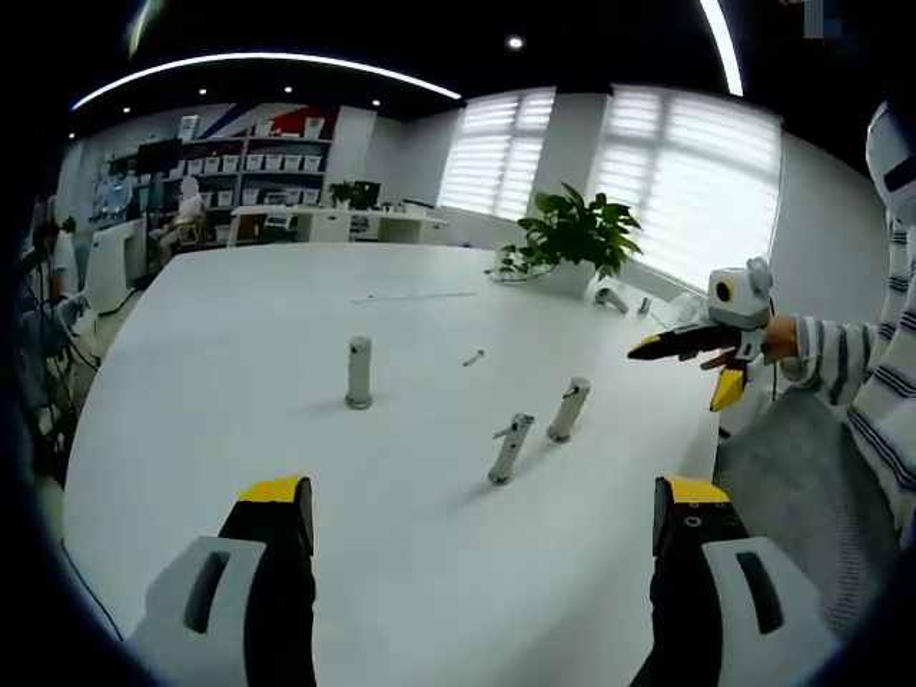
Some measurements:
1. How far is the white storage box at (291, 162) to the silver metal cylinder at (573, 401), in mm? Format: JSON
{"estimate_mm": 5247}
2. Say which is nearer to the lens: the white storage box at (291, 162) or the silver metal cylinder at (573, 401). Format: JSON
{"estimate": "silver metal cylinder"}
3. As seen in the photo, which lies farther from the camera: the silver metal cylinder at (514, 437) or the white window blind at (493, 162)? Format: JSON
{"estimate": "white window blind"}
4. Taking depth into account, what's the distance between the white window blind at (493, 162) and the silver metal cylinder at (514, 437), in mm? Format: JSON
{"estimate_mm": 3865}
